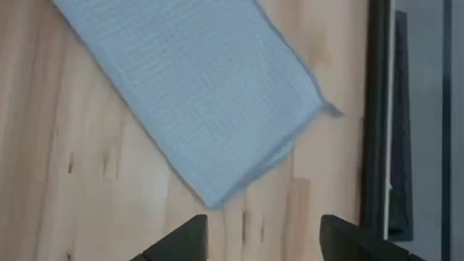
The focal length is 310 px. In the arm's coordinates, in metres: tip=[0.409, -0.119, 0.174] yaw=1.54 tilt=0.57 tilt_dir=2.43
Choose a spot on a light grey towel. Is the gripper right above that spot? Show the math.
Light grey towel: at (213, 80)
Where the gripper would land: (168, 206)
Gap right in the picture: about 0.041 m
Gap up in the picture: about 0.124 m
Picture right, in the arm's axes = (cos(yaw), sin(yaw)) = (cos(1.54), sin(1.54)) = (0.031, 1.000)
Picture up, in the arm's axes = (-sin(yaw), cos(yaw)) = (-1.000, 0.031)
Move = gap right * picture right + gap up * picture up = 0.041 * (0.031, 1.000) + 0.124 * (-1.000, 0.031) = (-0.123, 0.045) m
New position = tip + move = (0.409, -0.119) + (-0.123, 0.045) = (0.286, -0.074) m
Length of the move = sqrt((-0.123)^2 + 0.045^2) = 0.131 m
Lined up (within 0.02 m)? 0.131 >= 0.02, so no
